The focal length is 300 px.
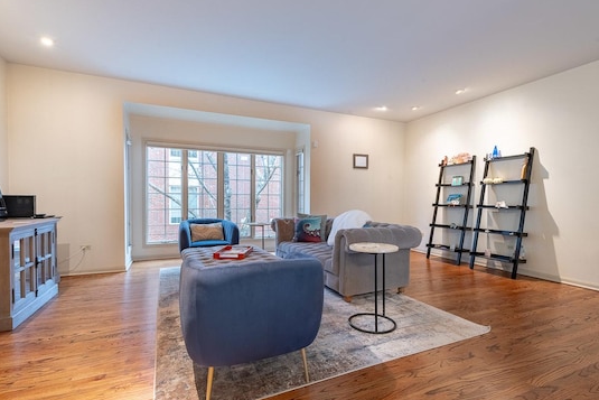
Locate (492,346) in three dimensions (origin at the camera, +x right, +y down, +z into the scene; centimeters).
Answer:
(143, 109, 214)

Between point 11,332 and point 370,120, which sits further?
point 370,120

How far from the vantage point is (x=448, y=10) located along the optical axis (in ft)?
8.75

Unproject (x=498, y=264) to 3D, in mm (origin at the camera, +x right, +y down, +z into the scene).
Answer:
(3163, 1035, 4612)

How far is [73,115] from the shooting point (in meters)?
4.05

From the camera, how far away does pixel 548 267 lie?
3.99 metres

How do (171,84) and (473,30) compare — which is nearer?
(473,30)

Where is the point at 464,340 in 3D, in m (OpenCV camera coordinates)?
(1.27, 1.08, 2.24)

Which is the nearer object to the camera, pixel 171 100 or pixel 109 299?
pixel 109 299

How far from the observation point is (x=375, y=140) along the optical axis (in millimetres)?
6214

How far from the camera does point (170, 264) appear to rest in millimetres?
4787

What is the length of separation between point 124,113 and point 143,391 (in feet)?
13.2

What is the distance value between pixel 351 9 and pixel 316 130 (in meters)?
3.02

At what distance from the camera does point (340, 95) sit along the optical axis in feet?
16.0

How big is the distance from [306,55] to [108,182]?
10.5ft

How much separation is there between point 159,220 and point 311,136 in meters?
3.19

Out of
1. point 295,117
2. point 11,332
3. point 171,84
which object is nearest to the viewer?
point 11,332

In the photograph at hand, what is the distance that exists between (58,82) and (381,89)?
14.6ft

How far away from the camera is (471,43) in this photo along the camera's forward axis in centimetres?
321

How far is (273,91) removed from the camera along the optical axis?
15.5 feet

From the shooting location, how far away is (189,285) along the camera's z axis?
1.45m

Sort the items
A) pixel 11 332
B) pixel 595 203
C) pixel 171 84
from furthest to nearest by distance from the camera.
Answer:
pixel 171 84
pixel 595 203
pixel 11 332

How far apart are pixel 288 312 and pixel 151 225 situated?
14.8 feet
